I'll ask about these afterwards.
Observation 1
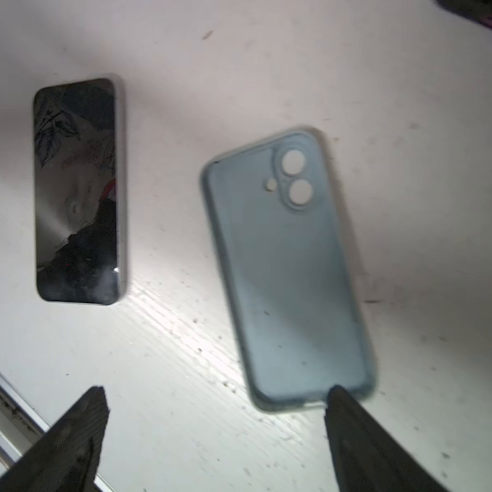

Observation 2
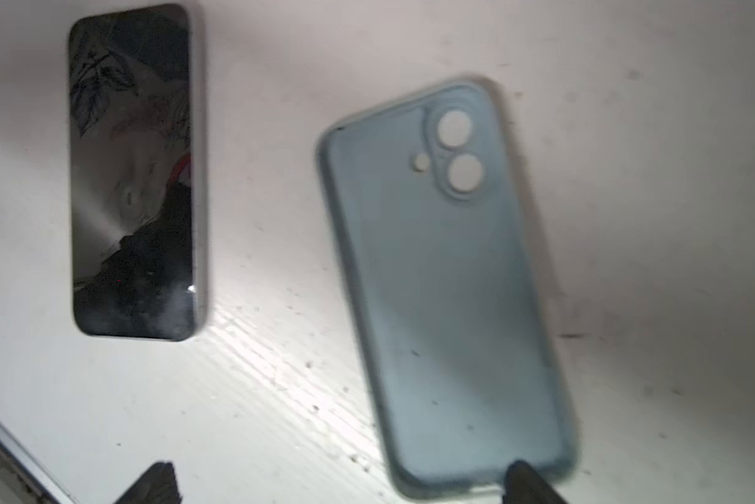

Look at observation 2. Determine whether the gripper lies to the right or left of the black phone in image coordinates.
right
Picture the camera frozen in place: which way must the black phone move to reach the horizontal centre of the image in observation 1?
right
